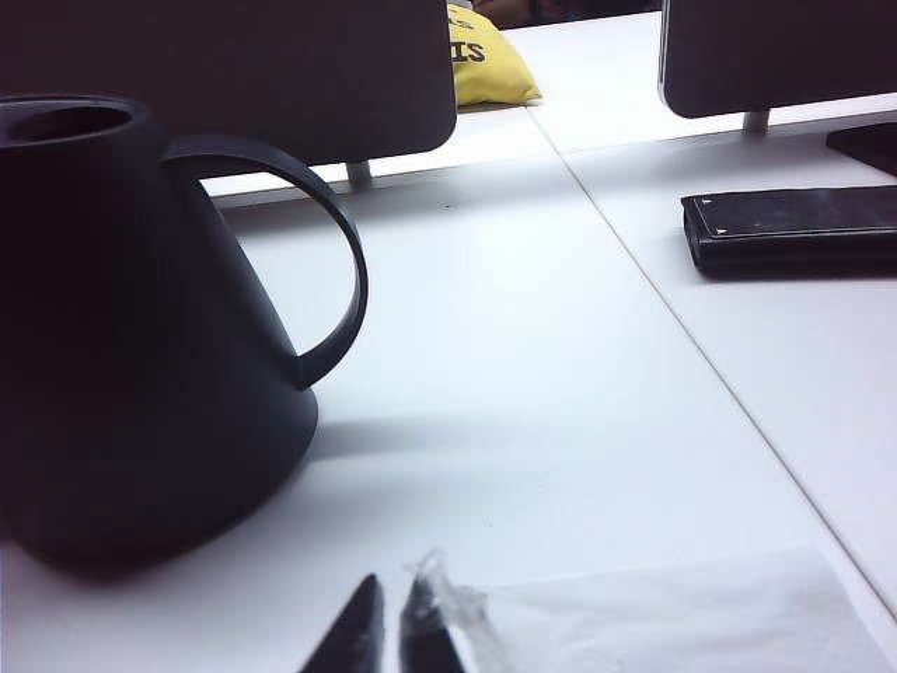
> How far is the flat black case at (792, 229) from the end effector fingertips?
roughly 41 cm
